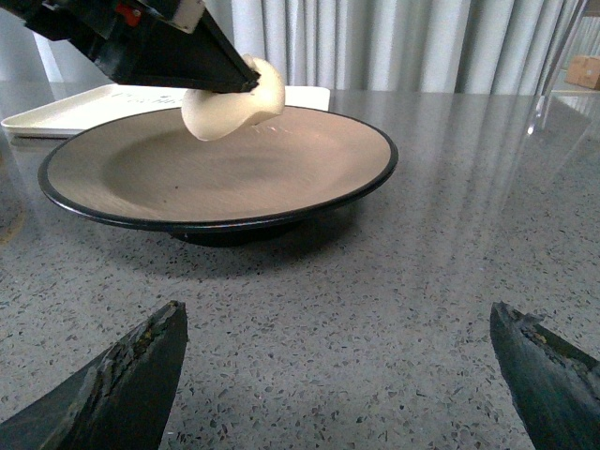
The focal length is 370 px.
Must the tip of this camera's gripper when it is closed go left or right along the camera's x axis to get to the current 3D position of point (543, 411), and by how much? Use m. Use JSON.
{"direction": "right", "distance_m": 0.045}

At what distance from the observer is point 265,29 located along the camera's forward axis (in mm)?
654

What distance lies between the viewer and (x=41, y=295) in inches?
7.59

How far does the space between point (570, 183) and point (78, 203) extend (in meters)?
0.373

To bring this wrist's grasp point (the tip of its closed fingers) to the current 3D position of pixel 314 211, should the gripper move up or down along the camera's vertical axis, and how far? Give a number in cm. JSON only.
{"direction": "up", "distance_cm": 3.1}

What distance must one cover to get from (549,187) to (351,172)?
0.191 m

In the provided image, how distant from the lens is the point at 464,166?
356mm

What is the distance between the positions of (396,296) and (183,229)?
111 mm

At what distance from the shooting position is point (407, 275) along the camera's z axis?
0.684 ft

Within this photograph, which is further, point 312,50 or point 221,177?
point 312,50

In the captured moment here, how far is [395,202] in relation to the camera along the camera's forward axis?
0.287m

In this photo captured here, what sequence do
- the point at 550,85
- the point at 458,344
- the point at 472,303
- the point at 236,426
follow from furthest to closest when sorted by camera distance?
the point at 550,85, the point at 472,303, the point at 458,344, the point at 236,426

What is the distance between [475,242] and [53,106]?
0.554 m

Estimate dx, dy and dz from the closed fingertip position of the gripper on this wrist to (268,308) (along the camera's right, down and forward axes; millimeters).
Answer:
(-23, 17, 85)

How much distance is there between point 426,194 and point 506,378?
8.80 inches

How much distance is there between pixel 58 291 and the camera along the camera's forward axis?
19.6 cm

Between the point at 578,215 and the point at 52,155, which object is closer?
the point at 52,155

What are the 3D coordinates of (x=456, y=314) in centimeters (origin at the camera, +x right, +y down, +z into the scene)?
(7.6, 4.1, 18.1)

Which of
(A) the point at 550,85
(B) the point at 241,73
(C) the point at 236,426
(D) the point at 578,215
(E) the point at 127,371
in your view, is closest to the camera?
(E) the point at 127,371

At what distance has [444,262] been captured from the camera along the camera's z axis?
0.720ft

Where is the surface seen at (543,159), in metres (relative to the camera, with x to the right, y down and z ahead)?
(0.246, -0.070, 0.374)

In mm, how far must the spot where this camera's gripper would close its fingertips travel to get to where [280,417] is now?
59

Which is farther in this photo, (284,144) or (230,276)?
(284,144)

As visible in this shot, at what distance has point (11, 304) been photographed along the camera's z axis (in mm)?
187

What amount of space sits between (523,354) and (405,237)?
16.0cm

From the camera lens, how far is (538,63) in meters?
0.632

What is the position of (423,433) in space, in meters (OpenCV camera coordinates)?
(0.043, 0.072, 0.130)
